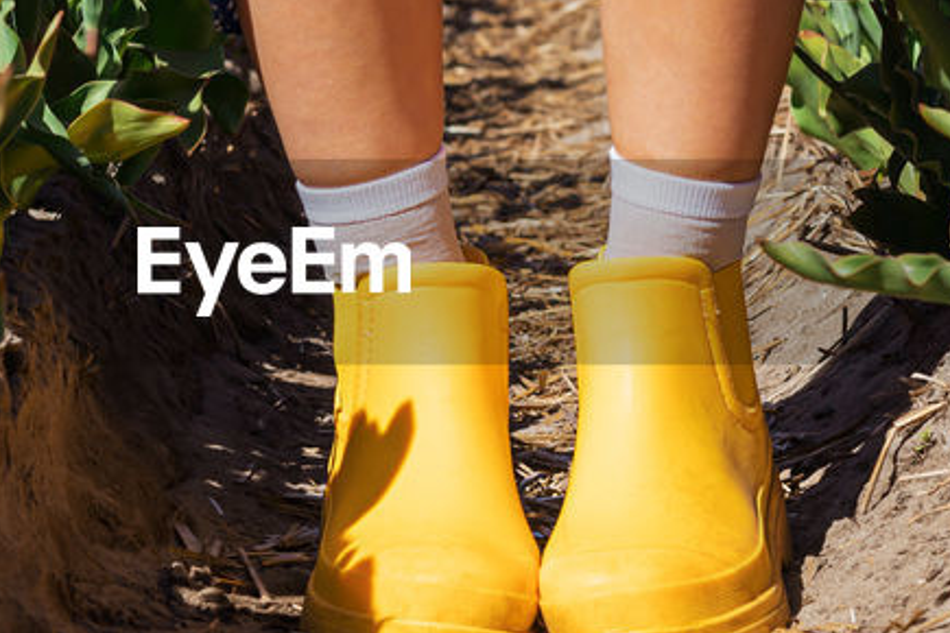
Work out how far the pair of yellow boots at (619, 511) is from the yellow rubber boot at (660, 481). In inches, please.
Around 1 in

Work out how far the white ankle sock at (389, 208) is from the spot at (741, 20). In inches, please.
Around 8 in

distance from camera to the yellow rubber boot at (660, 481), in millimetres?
Around 1546 mm

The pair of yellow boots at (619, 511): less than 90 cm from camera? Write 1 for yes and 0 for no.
0

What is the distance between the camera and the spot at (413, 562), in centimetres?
Around 154 cm

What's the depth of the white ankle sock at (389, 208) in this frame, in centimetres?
Around 160 cm

